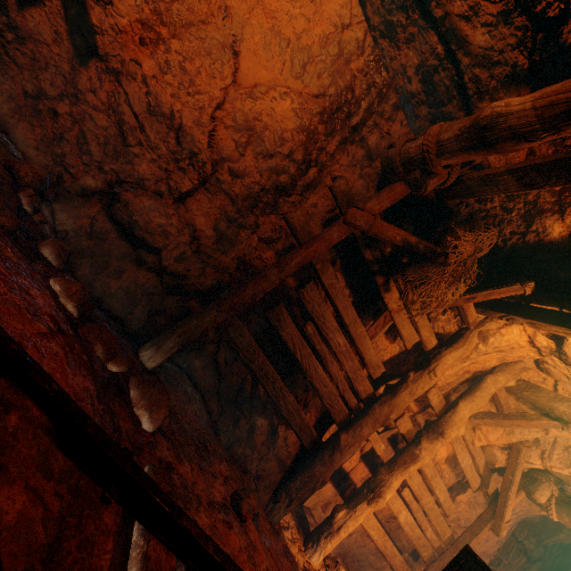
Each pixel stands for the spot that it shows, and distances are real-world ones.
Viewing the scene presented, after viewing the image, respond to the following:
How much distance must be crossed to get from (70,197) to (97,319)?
1.52 metres

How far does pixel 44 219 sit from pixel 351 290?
147 inches

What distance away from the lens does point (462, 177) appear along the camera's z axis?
11.5ft

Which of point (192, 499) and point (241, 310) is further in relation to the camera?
point (241, 310)

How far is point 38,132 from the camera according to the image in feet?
9.60

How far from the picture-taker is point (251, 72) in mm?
3447

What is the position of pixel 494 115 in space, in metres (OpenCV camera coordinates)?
(1.74, -1.42, 2.38)

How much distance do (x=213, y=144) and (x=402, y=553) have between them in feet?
27.3

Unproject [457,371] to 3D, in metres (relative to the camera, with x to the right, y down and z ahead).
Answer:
(2.89, 1.45, 4.80)

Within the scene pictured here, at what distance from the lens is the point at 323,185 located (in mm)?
3928

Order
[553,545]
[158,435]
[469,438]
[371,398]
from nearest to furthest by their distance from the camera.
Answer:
[158,435] → [371,398] → [469,438] → [553,545]

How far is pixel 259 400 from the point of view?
13.2 ft

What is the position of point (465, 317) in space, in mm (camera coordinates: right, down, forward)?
(2767, 488, 4395)

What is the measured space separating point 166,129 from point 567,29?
3.68m

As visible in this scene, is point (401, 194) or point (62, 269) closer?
point (62, 269)

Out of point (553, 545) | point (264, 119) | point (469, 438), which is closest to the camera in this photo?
point (264, 119)

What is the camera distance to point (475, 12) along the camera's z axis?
270cm

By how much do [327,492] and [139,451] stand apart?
4309 mm

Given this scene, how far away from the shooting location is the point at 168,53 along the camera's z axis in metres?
3.12

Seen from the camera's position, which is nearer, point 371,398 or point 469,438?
point 371,398

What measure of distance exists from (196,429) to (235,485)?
692 mm

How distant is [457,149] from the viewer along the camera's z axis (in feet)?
9.13

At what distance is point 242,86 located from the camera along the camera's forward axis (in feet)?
11.1
